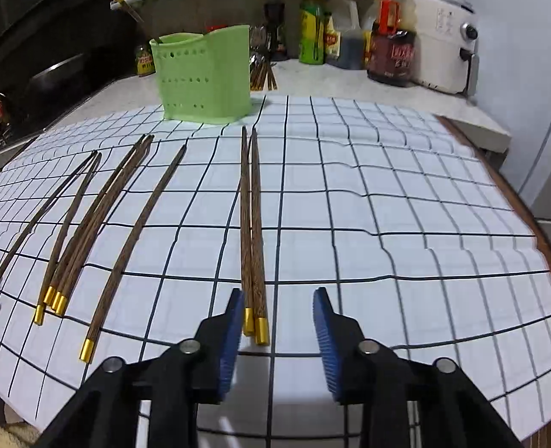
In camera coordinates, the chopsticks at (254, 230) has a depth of 0.197 meters.
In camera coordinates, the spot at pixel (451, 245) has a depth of 0.183 meters.
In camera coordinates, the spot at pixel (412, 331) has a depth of 0.136 meters.
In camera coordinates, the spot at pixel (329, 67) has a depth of 0.644 meters.
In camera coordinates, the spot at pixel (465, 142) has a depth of 0.337 meters.
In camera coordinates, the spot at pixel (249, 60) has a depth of 0.323 meters.
